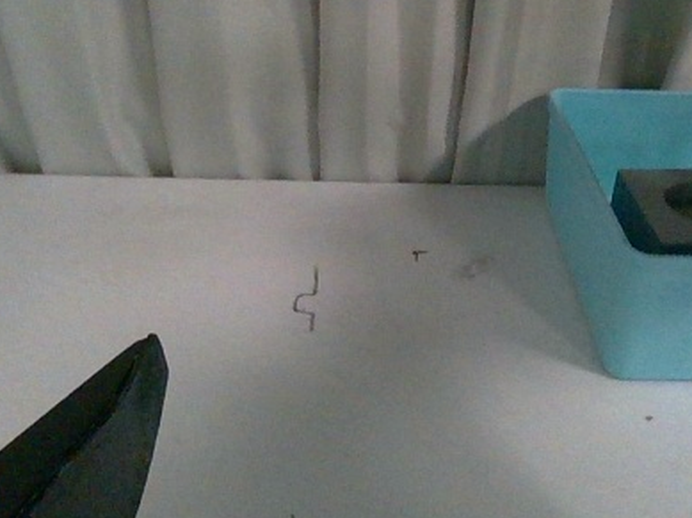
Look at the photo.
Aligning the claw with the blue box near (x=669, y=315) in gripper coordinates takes 6.4 inches to the right and 7.7 inches down.
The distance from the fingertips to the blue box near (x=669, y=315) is 13.8 inches.
